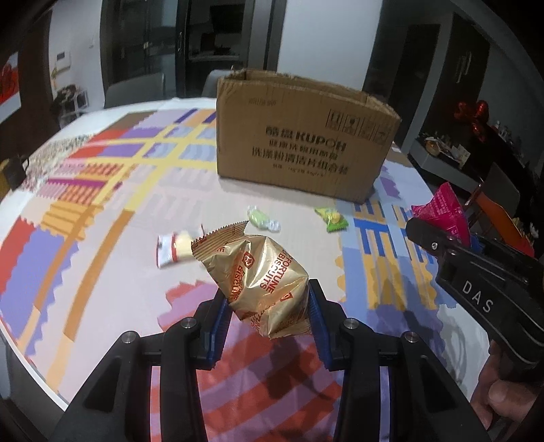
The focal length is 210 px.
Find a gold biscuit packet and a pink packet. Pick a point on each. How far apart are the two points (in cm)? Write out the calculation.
Gold biscuit packet: pixel (263, 284), depth ≈ 9.0 cm
Pink packet: pixel (442, 212), depth ≈ 10.4 cm
Gap in the image plane ≈ 12.4 cm
Depth gap = 10.4 - 9.0 = 1.4 cm
Straight-line distance = sqrt(gap in the image plane^2 + depth gap^2) = sqrt(12.4^2 + 1.4^2) = 12.5 cm
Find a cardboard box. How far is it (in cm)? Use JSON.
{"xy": [288, 131], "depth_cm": 23.5}
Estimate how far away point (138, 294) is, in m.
0.18
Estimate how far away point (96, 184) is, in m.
0.28
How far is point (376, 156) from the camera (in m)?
0.24
